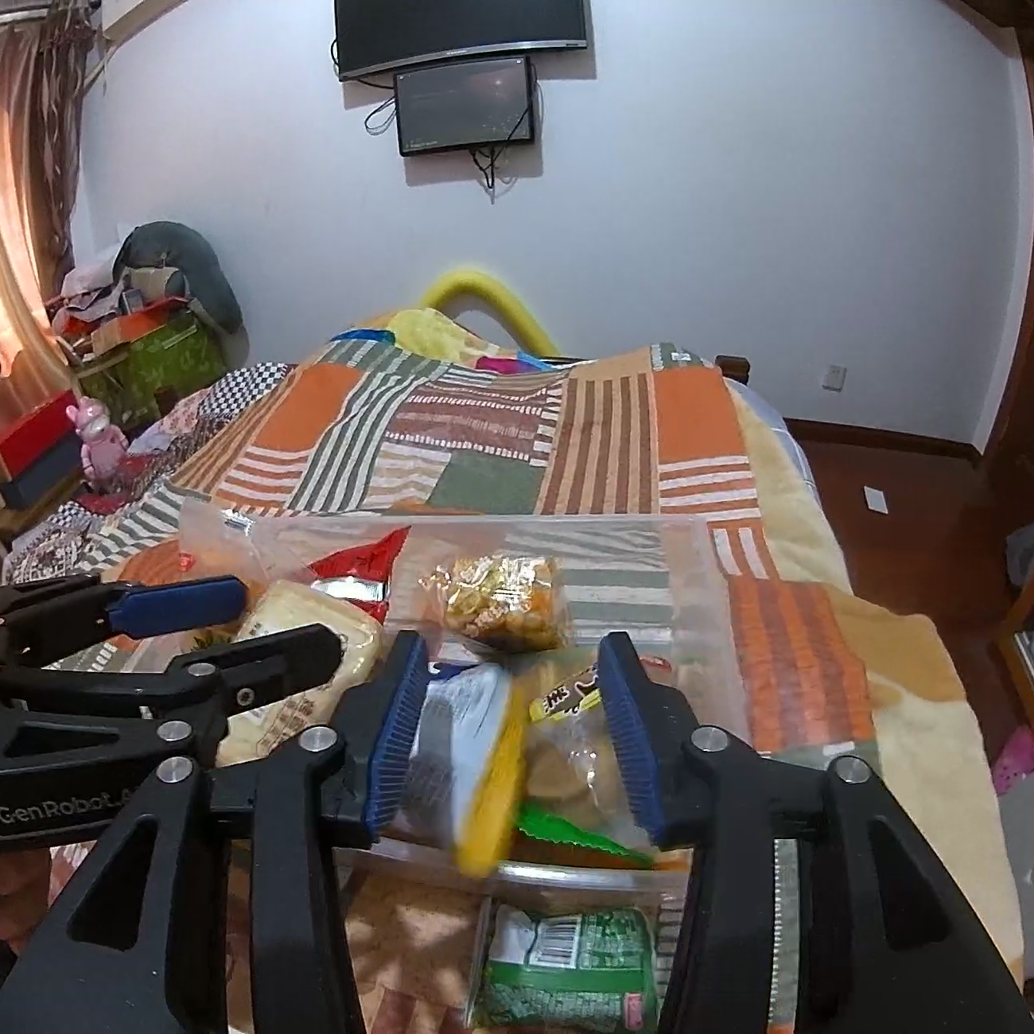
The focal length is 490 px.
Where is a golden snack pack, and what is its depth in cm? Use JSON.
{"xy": [499, 601], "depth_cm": 18.9}
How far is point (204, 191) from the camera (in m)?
1.17
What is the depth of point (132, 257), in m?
1.16
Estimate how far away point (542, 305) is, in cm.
141.1
